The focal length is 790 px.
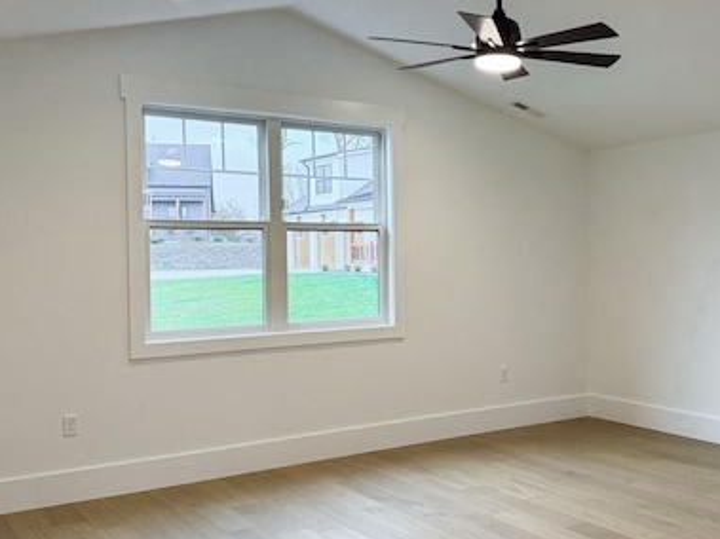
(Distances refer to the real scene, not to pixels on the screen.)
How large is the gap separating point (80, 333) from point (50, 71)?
4.89 ft

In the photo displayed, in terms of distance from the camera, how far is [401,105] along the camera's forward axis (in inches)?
231

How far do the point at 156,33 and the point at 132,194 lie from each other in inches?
39.4

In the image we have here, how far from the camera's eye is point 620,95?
210 inches

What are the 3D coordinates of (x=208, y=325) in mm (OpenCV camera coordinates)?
(-968, 362, 5289)

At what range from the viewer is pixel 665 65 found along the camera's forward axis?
4.69 meters

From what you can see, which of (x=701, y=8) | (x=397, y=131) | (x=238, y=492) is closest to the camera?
(x=701, y=8)

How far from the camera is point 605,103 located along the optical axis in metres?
5.54

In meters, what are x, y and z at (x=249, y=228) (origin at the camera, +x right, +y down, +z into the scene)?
(-0.72, -0.27, 5.40)

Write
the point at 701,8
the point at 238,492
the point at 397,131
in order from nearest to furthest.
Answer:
the point at 701,8 < the point at 238,492 < the point at 397,131

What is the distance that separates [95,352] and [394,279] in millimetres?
2068

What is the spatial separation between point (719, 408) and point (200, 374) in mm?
3689

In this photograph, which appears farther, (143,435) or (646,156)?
(646,156)

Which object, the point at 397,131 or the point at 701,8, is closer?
the point at 701,8

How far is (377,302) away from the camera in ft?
19.3

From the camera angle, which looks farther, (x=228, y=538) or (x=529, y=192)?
(x=529, y=192)

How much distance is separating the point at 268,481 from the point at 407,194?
2.25 m

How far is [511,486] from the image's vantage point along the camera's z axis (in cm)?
473

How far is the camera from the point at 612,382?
257 inches

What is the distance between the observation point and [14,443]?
4617 millimetres

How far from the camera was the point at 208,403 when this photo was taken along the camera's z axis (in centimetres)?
515

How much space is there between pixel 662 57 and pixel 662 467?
8.56 feet

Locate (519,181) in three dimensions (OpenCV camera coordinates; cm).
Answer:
(130, -72, 638)
